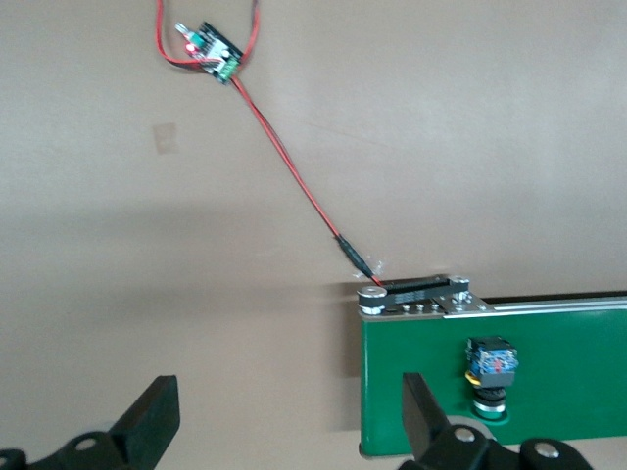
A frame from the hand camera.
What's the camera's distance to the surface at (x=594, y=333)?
15.1 in
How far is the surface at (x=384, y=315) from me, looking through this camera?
14.3 in
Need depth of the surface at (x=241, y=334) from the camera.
16.8 in
